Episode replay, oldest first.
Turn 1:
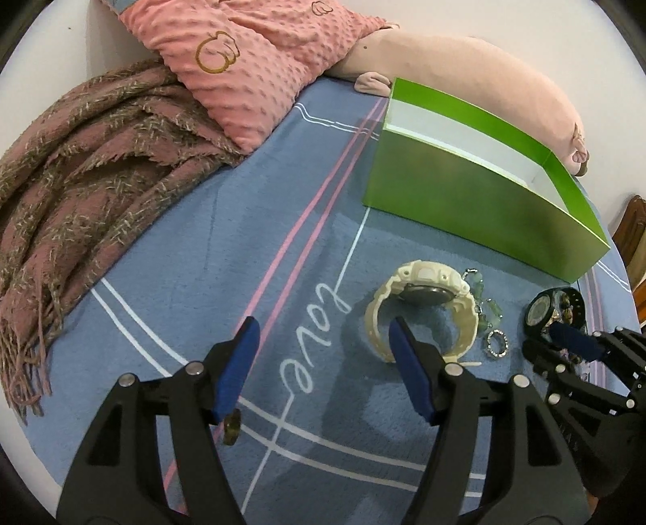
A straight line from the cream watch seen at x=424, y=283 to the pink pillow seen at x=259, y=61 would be 27.4 centimeters long.
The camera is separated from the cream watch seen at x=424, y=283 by 12.3 centimeters.
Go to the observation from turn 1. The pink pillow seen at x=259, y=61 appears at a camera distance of 20.4 centimeters.
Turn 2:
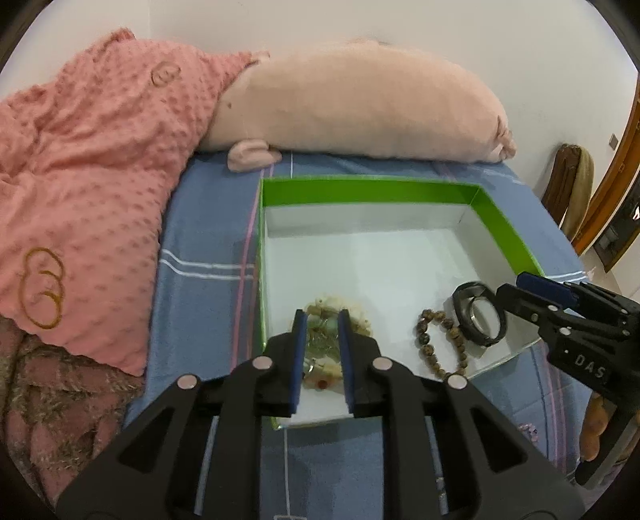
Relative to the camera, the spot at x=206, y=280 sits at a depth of 23.3 centimeters.
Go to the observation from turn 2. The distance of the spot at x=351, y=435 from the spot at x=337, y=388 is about 4.3 centimeters.
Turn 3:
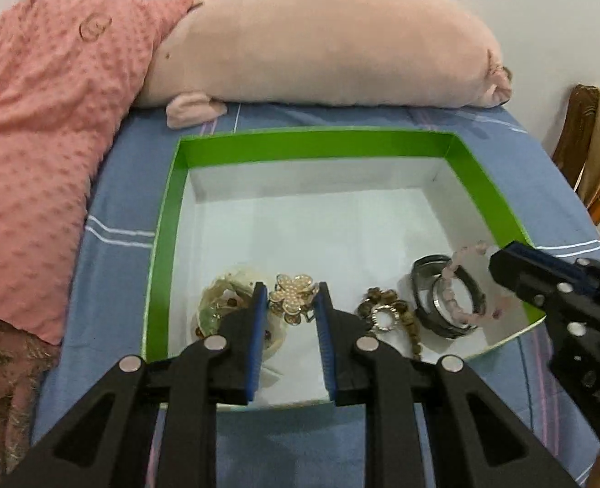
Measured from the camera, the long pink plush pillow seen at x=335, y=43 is 29.6 centimeters away.
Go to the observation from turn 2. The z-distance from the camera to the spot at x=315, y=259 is 26.0 centimeters.
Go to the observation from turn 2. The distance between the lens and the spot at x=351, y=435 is 15.5 centimeters.
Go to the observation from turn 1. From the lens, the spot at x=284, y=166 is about 22.6 centimeters away.
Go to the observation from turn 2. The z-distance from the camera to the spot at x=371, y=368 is 7.4 centimeters.
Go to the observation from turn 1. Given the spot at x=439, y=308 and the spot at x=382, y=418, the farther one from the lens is the spot at x=439, y=308.
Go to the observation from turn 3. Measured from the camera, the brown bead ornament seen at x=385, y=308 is 21.2 centimeters away.
